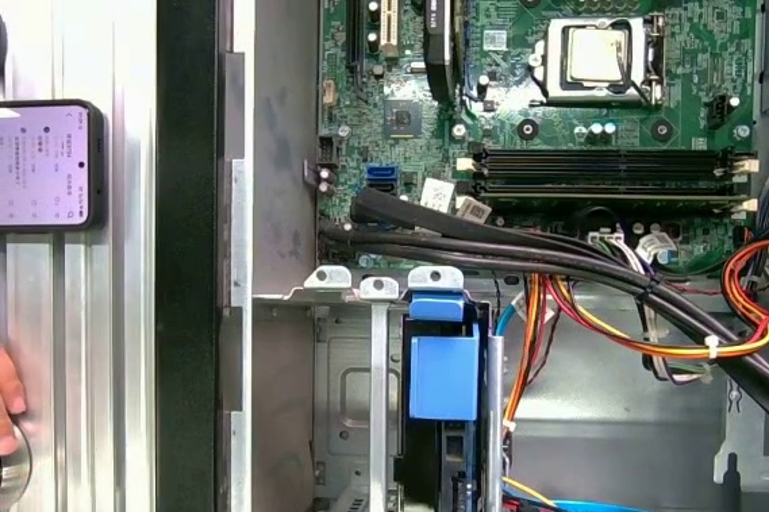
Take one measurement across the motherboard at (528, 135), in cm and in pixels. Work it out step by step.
Physical size ≈ 24.1 cm
Edges: (319, 135), (753, 135)
Size in pixels = 753 − 319 = 434 px
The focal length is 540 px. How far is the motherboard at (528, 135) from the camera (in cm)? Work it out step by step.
Distance = focal length × physical size / size in pixels = 540 × 24.1 / 434 = 30.0 cm
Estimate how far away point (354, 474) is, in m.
0.33
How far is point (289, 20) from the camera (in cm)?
26.4
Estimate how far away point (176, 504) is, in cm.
15.7
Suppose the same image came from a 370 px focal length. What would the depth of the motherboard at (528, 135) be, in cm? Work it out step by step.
Distance = focal length × physical size / size in pixels = 370 × 24.1 / 434 = 20.5 cm
